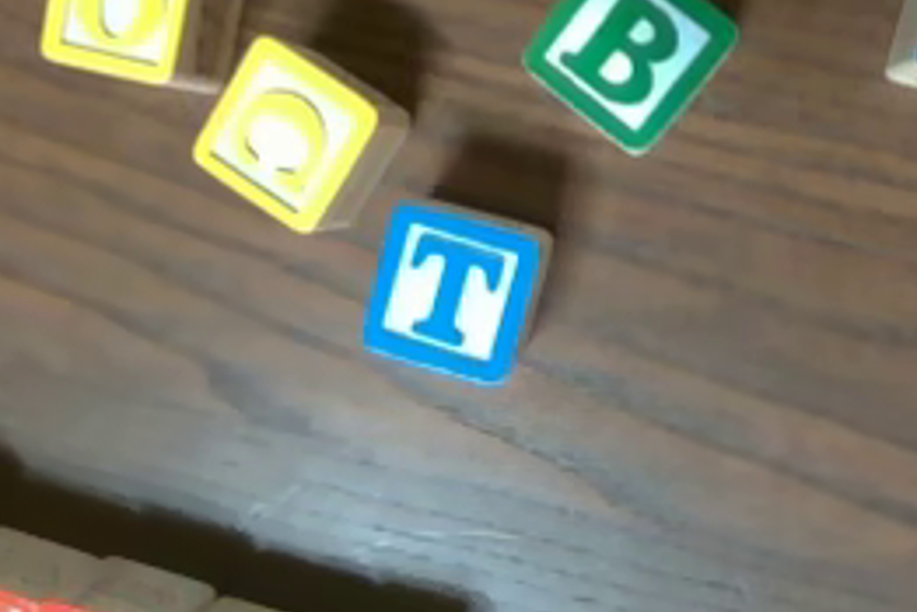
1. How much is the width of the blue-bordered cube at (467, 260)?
30 mm
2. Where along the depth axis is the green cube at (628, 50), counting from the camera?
212 mm
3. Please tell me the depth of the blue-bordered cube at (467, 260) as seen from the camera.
222 mm
